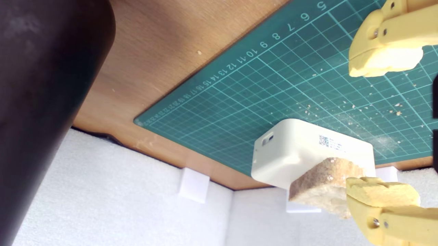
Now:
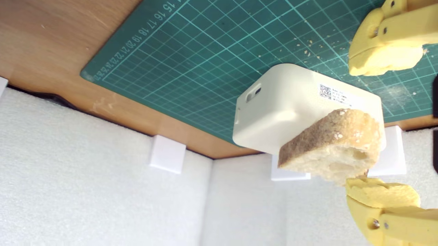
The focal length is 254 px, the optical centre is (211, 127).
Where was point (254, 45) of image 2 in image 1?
[267, 106]
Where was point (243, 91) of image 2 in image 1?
[259, 136]
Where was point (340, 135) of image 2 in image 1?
[331, 177]
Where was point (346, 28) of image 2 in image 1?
[334, 98]
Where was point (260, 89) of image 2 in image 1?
[272, 136]
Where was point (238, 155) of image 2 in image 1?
[256, 187]
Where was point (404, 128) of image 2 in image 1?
[400, 168]
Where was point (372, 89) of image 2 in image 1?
[364, 138]
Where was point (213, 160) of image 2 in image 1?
[234, 191]
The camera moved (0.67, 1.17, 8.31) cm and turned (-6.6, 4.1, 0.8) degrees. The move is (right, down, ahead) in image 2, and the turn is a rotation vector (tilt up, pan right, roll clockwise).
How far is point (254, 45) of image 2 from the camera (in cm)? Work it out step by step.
In image 1: (267, 106)
Lens distortion: small
With the camera's turn undone = (267, 106) rotated by (6.6, -4.1, -0.8) degrees = (248, 76)
Shift in y = 76 - 45 = 31 px
Pixels from centre = 76 - 127 = -51 px
Depth = (focal length * move down - pixels from centre * move ahead) / shift = (254 * 1.17 - (-51) * 8.31) / 31 = (297.18 - (-423.81)) / 31 = 720.99 / 31 = 23.3 cm
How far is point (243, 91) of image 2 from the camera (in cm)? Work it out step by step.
In image 1: (259, 136)
Lens distortion: small
With the camera's turn undone = (259, 136) rotated by (6.6, -4.1, -0.8) degrees = (240, 106)
Shift in y = 106 - 91 = 15 px
Pixels from centre = 106 - 127 = -21 px
Depth = (focal length * move down - pixels from centre * move ahead) / shift = (254 * 1.17 - (-21) * 8.31) / 15 = (297.18 - (-174.51)) / 15 = 471.69 / 15 = 31.4 cm
